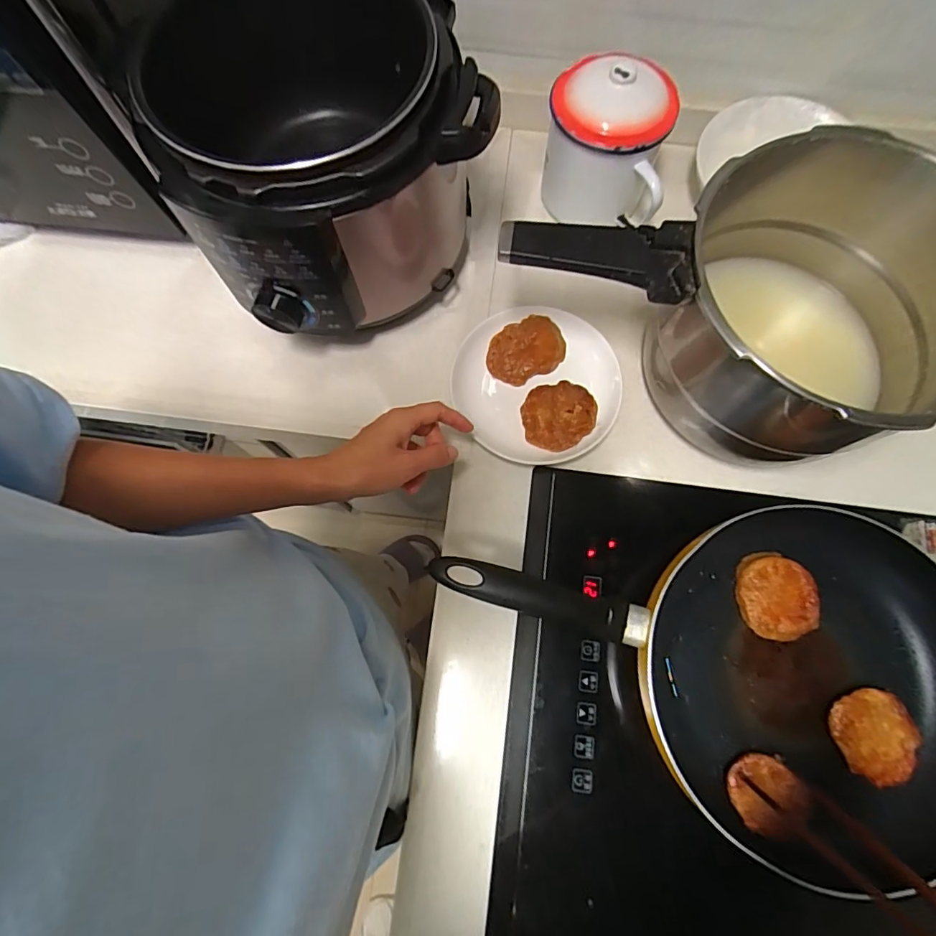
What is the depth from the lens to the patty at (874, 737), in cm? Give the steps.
Opposite edges: (878, 688), (878, 787)
Real size parallel to the image plane ≈ 8.3 cm
Size in the image = 787 - 688 = 99 px
Focal length ≈ 500 px
Depth = focal length * real size / size in the image = 500 * 8.3 / 99 = 41.9 cm
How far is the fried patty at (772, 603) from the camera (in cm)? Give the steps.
Opposite edges: (777, 553), (777, 642)
Real size parallel to the image plane ≈ 8.1 cm
Size in the image = 642 - 553 = 89 px
Depth = focal length * real size / size in the image = 500 * 8.1 / 89 = 45.5 cm
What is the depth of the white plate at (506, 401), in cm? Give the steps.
Opposite edges: (450, 385), (622, 385)
Real size parallel to the image plane ≈ 18.0 cm
Size in the image = 622 - 450 = 172 px
Depth = focal length * real size / size in the image = 500 * 18.0 / 172 = 52.3 cm
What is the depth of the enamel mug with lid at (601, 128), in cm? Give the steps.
Opposite edges: (610, 52), (610, 225)
Real size parallel to the image plane ≈ 18.2 cm
Size in the image = 225 - 52 = 173 px
Depth = focal length * real size / size in the image = 500 * 18.2 / 173 = 52.6 cm
